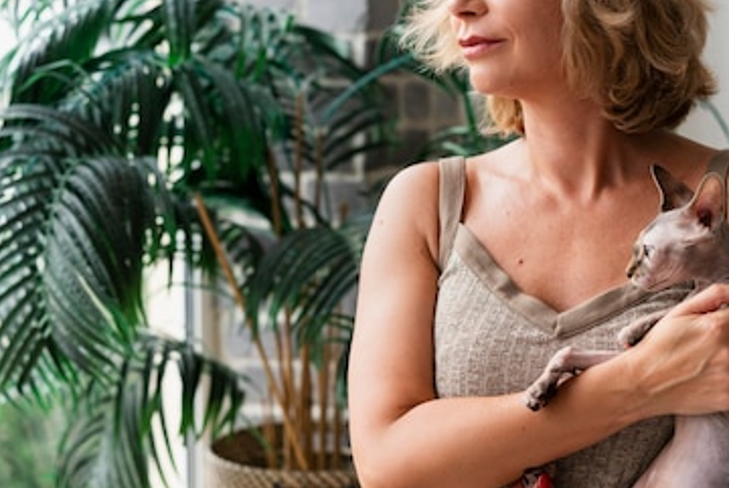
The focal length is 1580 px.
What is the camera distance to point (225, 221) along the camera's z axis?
8.94ft

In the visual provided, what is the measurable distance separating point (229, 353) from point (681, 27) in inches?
71.7

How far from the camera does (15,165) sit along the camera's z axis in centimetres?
227

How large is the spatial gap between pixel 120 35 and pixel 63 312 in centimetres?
80

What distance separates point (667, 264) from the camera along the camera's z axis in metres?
1.38

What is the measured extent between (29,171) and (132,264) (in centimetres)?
21

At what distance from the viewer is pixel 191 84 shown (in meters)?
2.45

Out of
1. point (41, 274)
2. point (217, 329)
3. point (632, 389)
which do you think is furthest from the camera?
point (217, 329)

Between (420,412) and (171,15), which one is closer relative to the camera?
(420,412)

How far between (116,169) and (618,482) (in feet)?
3.44

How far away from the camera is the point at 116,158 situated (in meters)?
2.32

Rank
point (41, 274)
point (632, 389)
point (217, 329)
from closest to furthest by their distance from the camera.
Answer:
point (632, 389), point (41, 274), point (217, 329)

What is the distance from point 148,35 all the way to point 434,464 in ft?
4.31

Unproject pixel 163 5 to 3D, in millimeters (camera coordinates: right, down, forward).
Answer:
(-326, -387, 2536)

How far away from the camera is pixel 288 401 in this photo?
274 centimetres

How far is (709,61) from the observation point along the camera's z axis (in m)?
3.30

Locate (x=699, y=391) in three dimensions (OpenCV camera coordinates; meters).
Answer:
(0.29, 0.13, 1.37)

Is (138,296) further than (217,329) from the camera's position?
No

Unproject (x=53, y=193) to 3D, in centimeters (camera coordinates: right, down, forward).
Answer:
(-45, -7, 225)

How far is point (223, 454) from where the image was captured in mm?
2852

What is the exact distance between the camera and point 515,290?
59.7 inches

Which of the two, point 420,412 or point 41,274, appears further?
point 41,274

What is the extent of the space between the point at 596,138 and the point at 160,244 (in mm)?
1080
